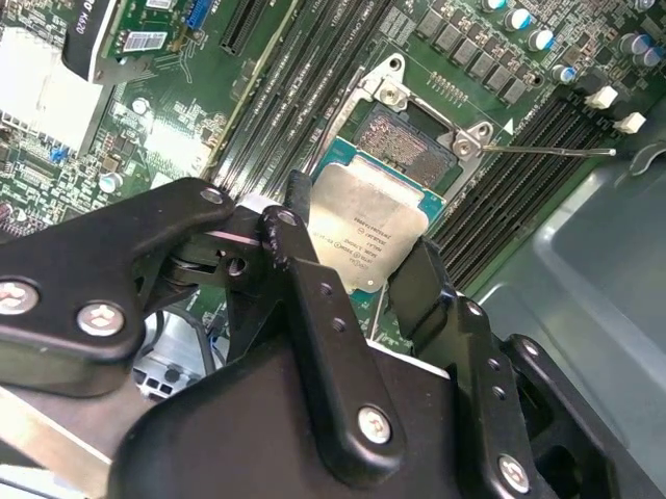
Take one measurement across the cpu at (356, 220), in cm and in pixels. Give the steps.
Actual span ≈ 4.1 cm
Edges: (311, 193), (408, 252)
Span in pixels = √((408 - 311)² + (252 - 193)²) = 114 px
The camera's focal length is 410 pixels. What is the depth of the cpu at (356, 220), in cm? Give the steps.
Depth = focal length × actual span / span in pixels = 410 × 4.1 / 114 = 14.7 cm
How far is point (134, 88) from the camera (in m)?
0.198
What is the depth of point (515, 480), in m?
0.066
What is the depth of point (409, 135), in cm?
20.6
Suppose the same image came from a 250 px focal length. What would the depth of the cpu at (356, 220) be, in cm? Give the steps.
Depth = focal length × actual span / span in pixels = 250 × 4.1 / 114 = 9.0 cm
